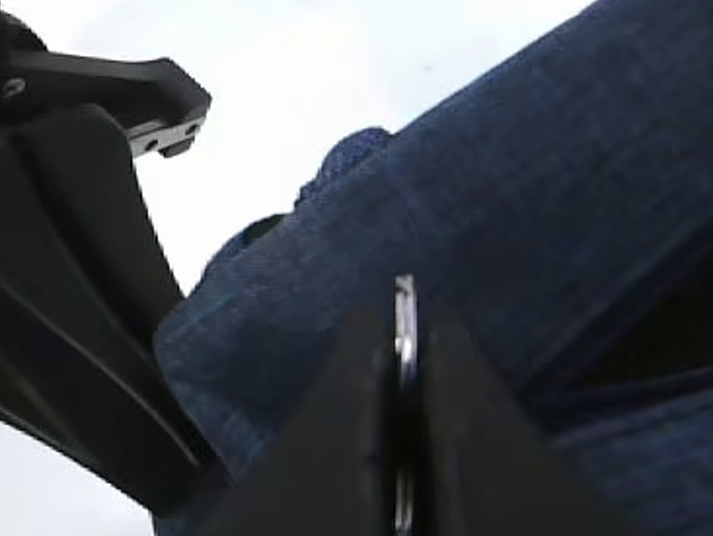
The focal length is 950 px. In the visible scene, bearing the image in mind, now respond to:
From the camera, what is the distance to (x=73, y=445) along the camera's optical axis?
0.607 ft

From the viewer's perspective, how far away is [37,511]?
15.91 inches

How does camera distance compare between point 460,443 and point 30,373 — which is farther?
point 30,373

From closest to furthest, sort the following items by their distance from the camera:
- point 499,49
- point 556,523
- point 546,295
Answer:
1. point 556,523
2. point 546,295
3. point 499,49

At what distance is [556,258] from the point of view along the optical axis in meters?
0.145

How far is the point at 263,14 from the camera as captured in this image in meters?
0.557

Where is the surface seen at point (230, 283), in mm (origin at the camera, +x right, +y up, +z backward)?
(-20, -2, -156)

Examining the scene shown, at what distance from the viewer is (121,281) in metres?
0.180

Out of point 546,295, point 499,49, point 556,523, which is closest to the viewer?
point 556,523

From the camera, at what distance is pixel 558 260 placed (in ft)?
0.474

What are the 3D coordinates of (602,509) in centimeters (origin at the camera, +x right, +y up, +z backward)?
(2.0, -1.9, -7.7)

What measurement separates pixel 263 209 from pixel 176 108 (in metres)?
0.215

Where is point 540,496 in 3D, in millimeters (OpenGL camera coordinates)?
(15, -18, -79)

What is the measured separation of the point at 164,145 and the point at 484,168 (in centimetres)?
13.4

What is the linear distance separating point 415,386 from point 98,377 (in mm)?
91

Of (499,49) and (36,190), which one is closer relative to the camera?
(36,190)

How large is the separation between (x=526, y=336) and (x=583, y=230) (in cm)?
1.8

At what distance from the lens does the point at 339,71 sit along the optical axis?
1.661ft

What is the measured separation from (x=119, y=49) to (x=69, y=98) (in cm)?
38.6

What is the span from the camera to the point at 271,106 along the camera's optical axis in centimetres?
50.7

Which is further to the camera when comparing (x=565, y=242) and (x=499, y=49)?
(x=499, y=49)

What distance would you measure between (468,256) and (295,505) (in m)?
0.074

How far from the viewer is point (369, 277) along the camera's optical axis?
0.148m
